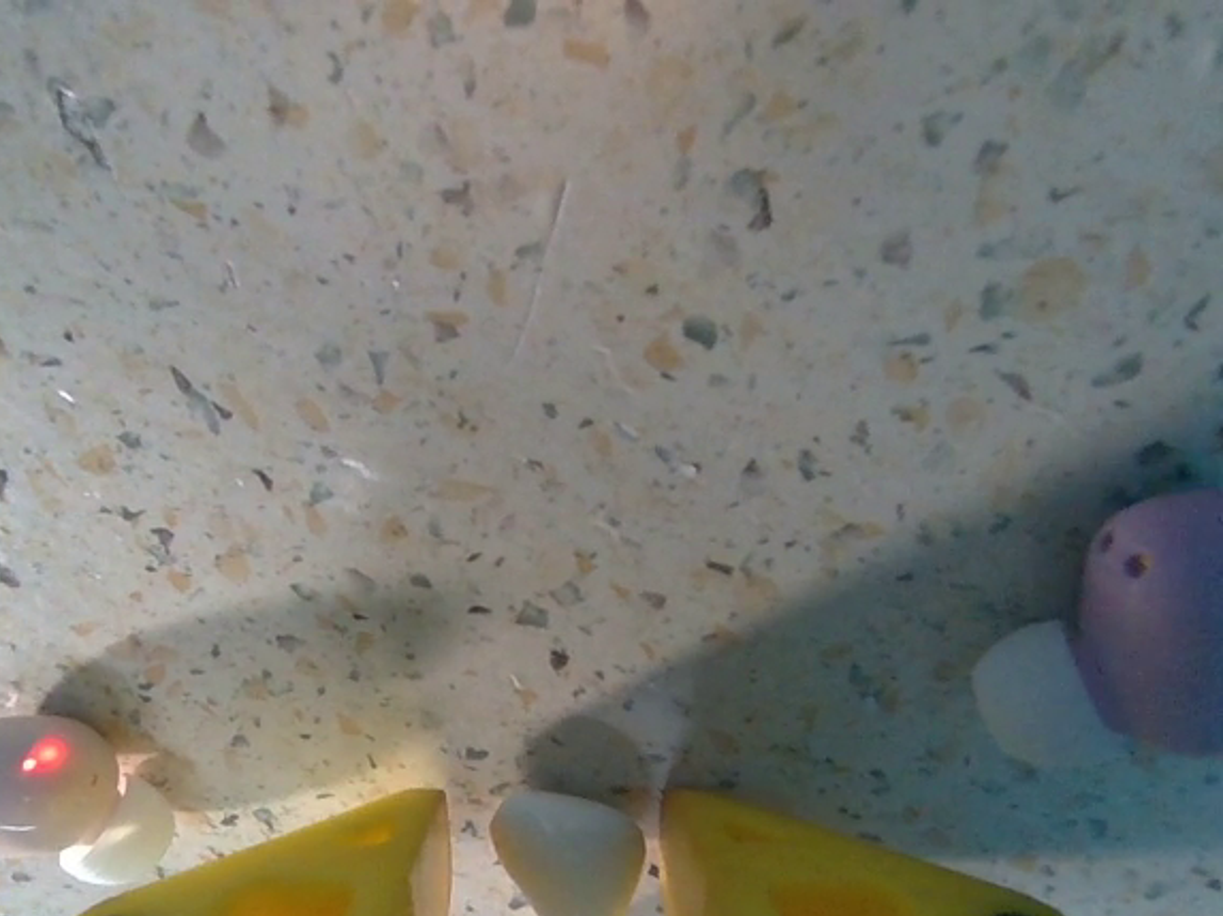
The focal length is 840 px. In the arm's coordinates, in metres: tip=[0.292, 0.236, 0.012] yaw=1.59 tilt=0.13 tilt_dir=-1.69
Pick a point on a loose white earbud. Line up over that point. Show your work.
Loose white earbud: pixel (568, 859)
Spot straight below the gripper: (555, 831)
Error right in the image ≈ 0.002 m
Error up in the image ≈ 0.003 m
Image right, in the arm's axes = (cos(yaw), sin(yaw)) = (cos(1.59), sin(1.59)) = (-0.019, 1.000)
Image up, in the arm's axes = (-sin(yaw), cos(yaw)) = (-1.000, -0.019)
Move = error right × image right + error up × image up = 0.002 × (-0.019, 1.000) + 0.003 × (-1.000, -0.019) = (-0.003, 0.002) m
New position = tip + move = (0.292, 0.236) + (-0.003, 0.002) = (0.289, 0.238) m
Distance to move = √((-0.003)² + 0.002²) = 0.004 m
Lined up already (within 0.02 m)? 0.004 < 0.02, so yes
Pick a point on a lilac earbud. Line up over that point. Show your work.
Lilac earbud: pixel (1155, 622)
Spot straight below the gripper: (555, 831)
Error right in the image ≈ 0.047 m
Error up in the image ≈ 0.038 m
Image right, in the arm's axes = (cos(yaw), sin(yaw)) = (cos(1.59), sin(1.59)) = (-0.019, 1.000)
Image up, in the arm's axes = (-sin(yaw), cos(yaw)) = (-1.000, -0.019)
Move = error right × image right + error up × image up = 0.047 × (-0.019, 1.000) + 0.038 × (-1.000, -0.019) = (-0.039, 0.046) m
New position = tip + move = (0.292, 0.236) + (-0.039, 0.046) = (0.253, 0.282) m
Distance to move = √((-0.039)² + 0.046²) = 0.060 m
Lined up already (within 0.02 m)? 0.060 ≥ 0.02, so no
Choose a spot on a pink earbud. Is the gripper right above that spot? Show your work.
Pink earbud: pixel (11, 786)
Spot straight below the gripper: (555, 831)
Error right in the image ≈ -0.057 m
Error up in the image ≈ 0.009 m
Image right, in the arm's axes = (cos(yaw), sin(yaw)) = (cos(1.59), sin(1.59)) = (-0.019, 1.000)
Image up, in the arm's axes = (-sin(yaw), cos(yaw)) = (-1.000, -0.019)
Move = error right × image right + error up × image up = -0.057 × (-0.019, 1.000) + 0.009 × (-1.000, -0.019) = (-0.008, -0.057) m
New position = tip + move = (0.292, 0.236) + (-0.008, -0.057) = (0.284, 0.179) m
Distance to move = √((-0.008)² + (-0.057)²) = 0.058 m
Lined up (within 0.02 m)? 0.058 ≥ 0.02, so no
